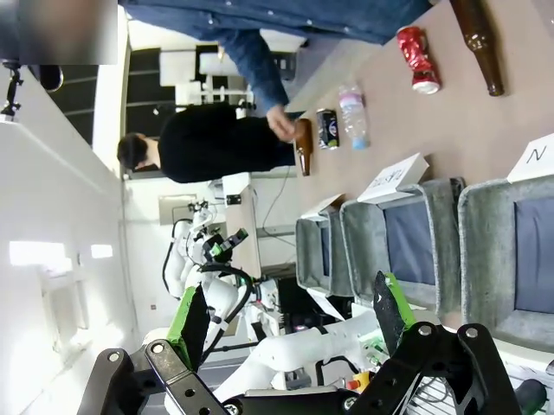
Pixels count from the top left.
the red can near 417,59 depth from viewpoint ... 47.8 centimetres
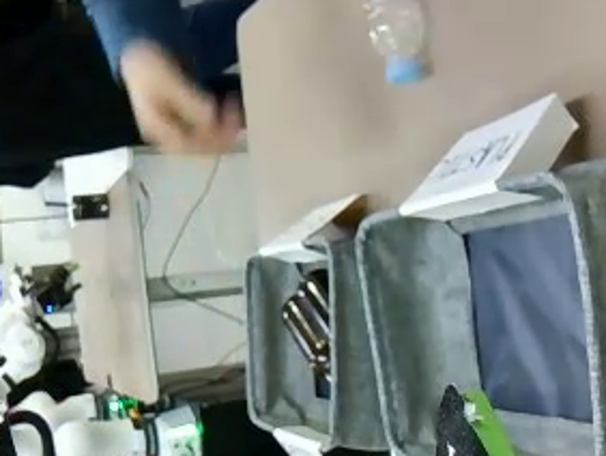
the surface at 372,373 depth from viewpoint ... 77.1 centimetres
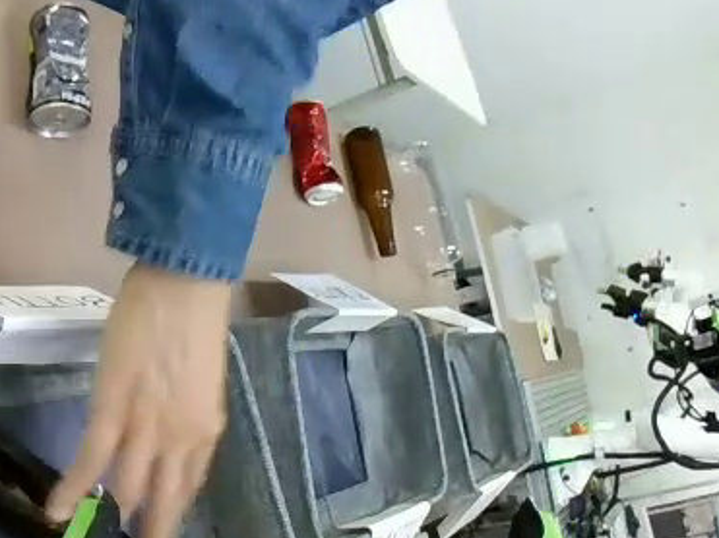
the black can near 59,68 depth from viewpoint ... 51.7 centimetres
